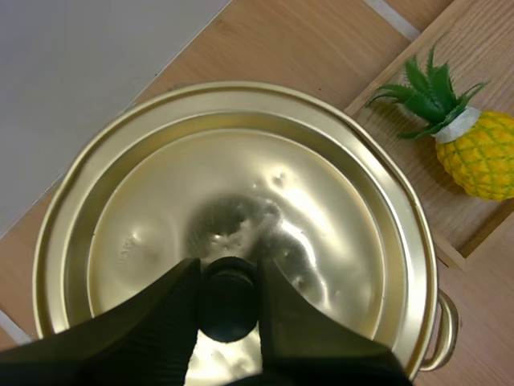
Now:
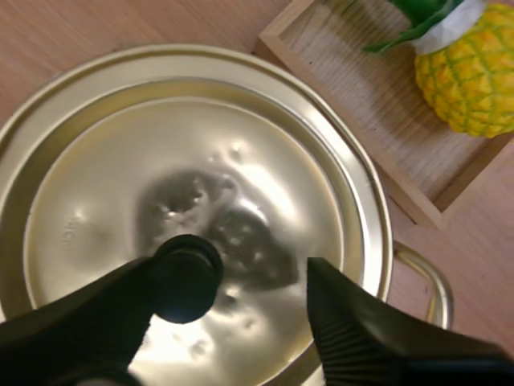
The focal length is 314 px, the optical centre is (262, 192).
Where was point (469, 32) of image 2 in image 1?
[469, 131]
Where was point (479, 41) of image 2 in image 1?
[476, 138]
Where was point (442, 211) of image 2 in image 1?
[465, 258]
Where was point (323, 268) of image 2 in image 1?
on the gripper
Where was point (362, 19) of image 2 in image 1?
[395, 115]
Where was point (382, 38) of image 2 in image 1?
[412, 127]
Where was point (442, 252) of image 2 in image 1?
[473, 291]
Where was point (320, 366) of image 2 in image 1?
hidden
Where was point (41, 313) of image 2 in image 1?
on the gripper
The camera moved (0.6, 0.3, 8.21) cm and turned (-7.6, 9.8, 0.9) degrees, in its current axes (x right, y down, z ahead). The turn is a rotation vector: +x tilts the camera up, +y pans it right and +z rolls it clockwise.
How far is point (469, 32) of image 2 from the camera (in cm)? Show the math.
Same point in image 1: (469, 131)
Lens distortion: small
Without the rotation = (469, 131) rotated by (7.6, -9.8, -0.9) degrees = (403, 91)
Shift in x = 403 - 469 = -66 px
Pixels from centre = 403 - 262 = 141 px
Depth = (focal length * move right - pixels from centre * move ahead) / shift = (314 * 0.6 - 141 * 8.21) / (-66) = (188.4 - 1157.61) / (-66) = -969.21 / (-66) = 14.7 cm
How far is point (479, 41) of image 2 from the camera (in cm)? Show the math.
Same point in image 1: (476, 138)
Lens distortion: small
Without the rotation = (476, 138) rotated by (7.6, -9.8, -0.9) degrees = (409, 98)
Shift in x = 409 - 479 = -70 px
Pixels from centre = 409 - 262 = 147 px
Depth = (focal length * move right - pixels from centre * move ahead) / shift = (314 * 0.6 - 147 * 8.21) / (-70) = (188.4 - 1206.87) / (-70) = -1018.47 / (-70) = 14.5 cm
